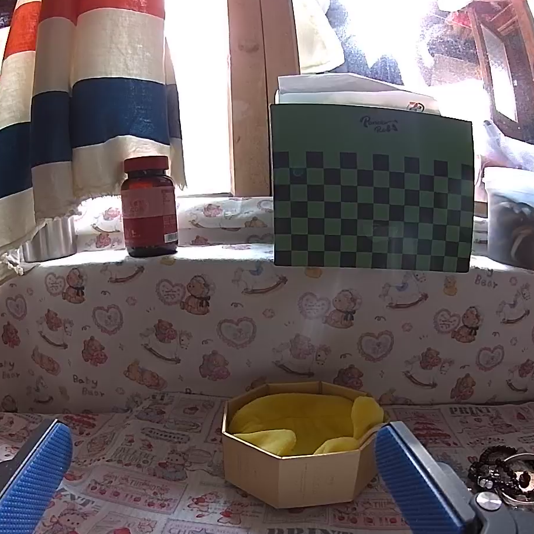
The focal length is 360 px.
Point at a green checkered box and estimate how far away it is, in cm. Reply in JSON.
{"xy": [373, 187], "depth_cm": 24.9}
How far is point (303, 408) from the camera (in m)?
0.296
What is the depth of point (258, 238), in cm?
40.7
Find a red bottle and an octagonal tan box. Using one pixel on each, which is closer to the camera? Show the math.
Red bottle: at (149, 205), depth ≈ 33.8 cm
Octagonal tan box: at (331, 478), depth ≈ 20.0 cm
Compare the depths: 20.0 < 33.8
Closer: octagonal tan box
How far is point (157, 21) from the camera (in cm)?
26.4
